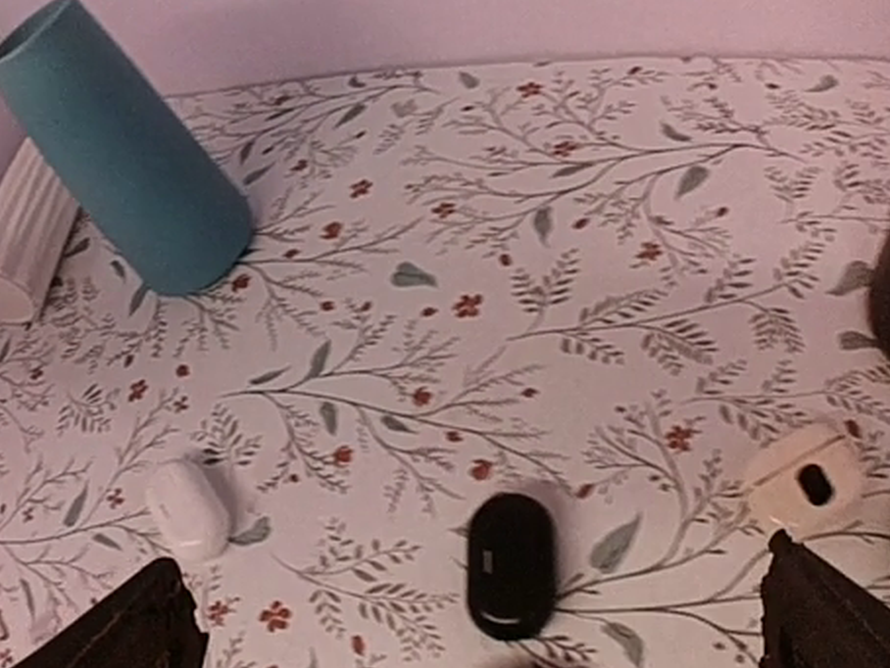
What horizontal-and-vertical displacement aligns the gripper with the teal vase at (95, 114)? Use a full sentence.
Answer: To face the teal vase at (95, 114) head-on, the hand should translate 21.9 cm left and 1.6 cm up.
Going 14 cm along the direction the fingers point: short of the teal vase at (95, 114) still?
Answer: yes
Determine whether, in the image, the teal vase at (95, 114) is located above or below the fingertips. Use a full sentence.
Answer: In the image, the teal vase at (95, 114) is above the fingertips.
